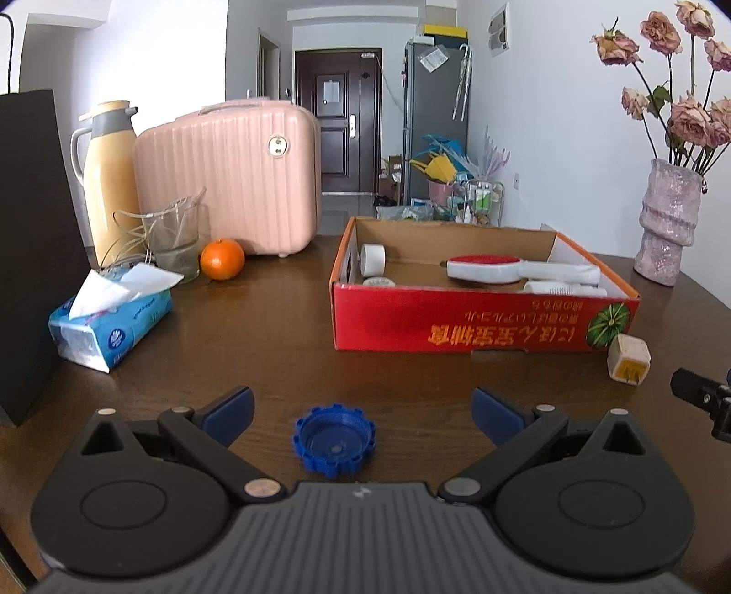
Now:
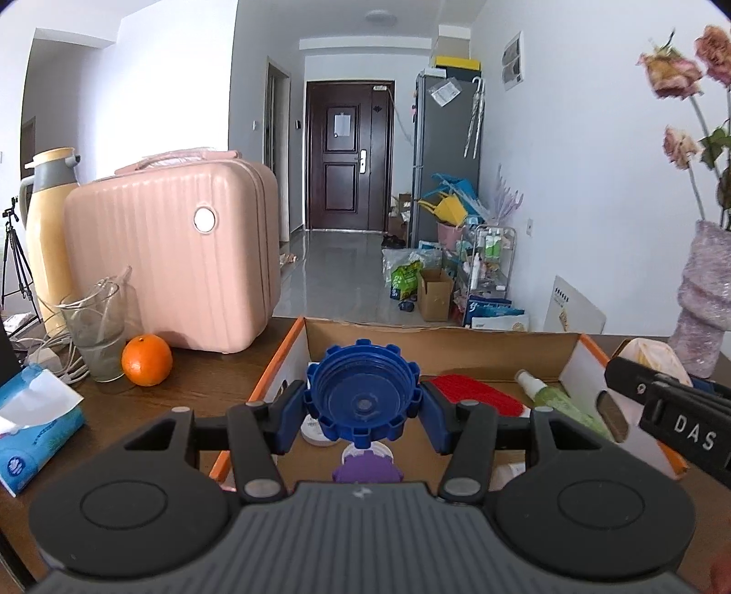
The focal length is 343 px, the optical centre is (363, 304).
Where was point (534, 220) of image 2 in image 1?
[520, 175]
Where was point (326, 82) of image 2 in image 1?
[314, 51]
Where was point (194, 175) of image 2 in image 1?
[269, 114]
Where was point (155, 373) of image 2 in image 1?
[232, 267]
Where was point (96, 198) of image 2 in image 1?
[173, 134]
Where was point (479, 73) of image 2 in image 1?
[466, 41]
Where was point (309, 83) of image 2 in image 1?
[297, 53]
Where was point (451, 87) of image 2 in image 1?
[439, 54]
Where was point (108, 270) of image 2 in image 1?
[181, 194]
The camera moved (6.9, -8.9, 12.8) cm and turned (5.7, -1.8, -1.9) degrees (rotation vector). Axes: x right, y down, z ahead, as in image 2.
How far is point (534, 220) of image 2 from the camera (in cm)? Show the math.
Match in image 1: (520, 175)
Lens distortion: too large to triangulate
Depth: about 156.9 cm
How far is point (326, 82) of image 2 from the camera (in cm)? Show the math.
Match in image 1: (314, 51)
Lens distortion: too large to triangulate
Depth: about 389.3 cm
